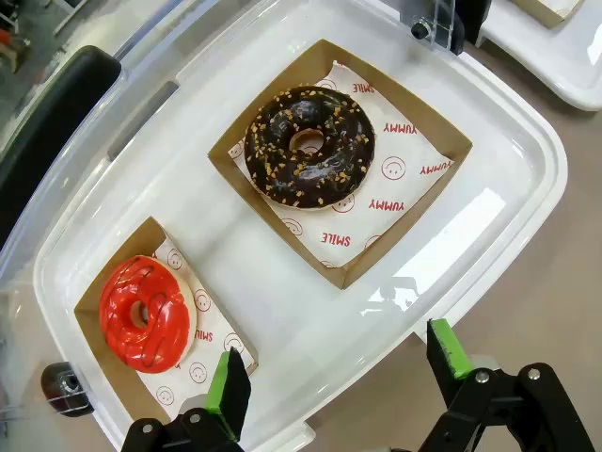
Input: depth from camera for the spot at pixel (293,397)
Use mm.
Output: It's about 231 millimeters away.
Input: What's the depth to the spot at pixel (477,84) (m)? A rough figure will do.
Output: It's roughly 0.22 meters from the lens.
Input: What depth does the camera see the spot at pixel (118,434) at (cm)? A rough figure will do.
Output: I'd estimate 25 centimeters.
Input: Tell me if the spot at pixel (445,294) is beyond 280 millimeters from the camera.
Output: no
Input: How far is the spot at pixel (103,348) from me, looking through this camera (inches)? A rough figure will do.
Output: Its depth is about 10 inches.
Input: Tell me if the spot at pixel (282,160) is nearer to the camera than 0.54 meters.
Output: yes
